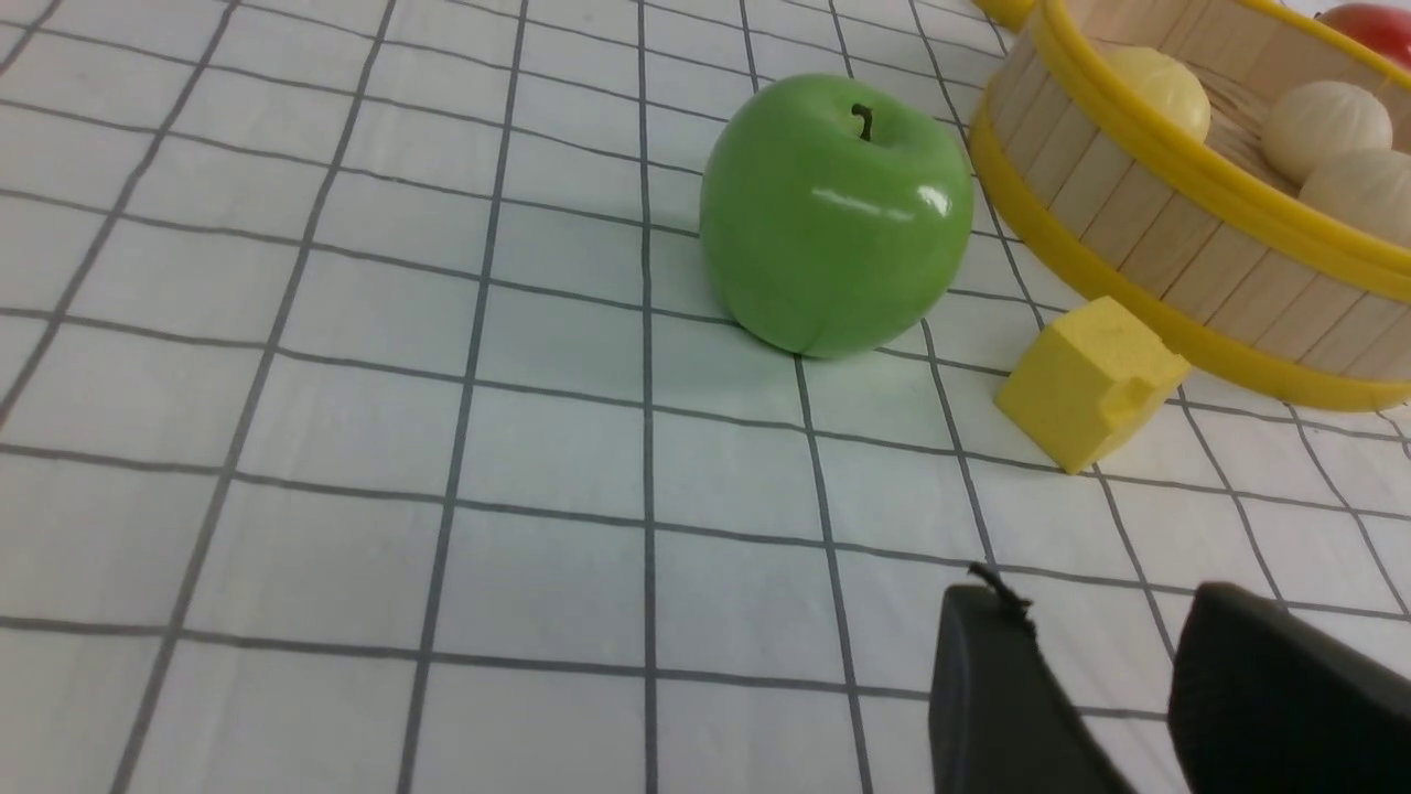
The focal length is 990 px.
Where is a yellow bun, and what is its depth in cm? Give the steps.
Pixel: (1149, 70)
Opposite edges: (1120, 47), (1209, 119)
Size in pixels = sqrt((1209 - 1120)^2 + (119 - 47)^2) = 114 px
True size ≈ 4.3 cm
Distance = focal length * true size / size in pixels = 990 * 4.3 / 114 = 37.3 cm
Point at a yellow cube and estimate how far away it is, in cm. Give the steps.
Pixel: (1095, 378)
Opposite edges: (1034, 441), (1144, 324)
Size in pixels = sqrt((1144 - 1034)^2 + (441 - 324)^2) = 161 px
True size ≈ 4.8 cm
Distance = focal length * true size / size in pixels = 990 * 4.8 / 161 = 29.5 cm
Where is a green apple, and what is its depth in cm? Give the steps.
Pixel: (835, 185)
Opposite edges: (776, 346), (884, 92)
Size in pixels = sqrt((884 - 776)^2 + (346 - 92)^2) = 276 px
True size ≈ 7.8 cm
Distance = focal length * true size / size in pixels = 990 * 7.8 / 276 = 28.0 cm
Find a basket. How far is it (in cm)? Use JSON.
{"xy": [1163, 222], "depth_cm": 34.4}
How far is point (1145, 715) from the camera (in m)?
0.249
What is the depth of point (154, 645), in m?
0.193
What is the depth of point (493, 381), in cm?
26.4
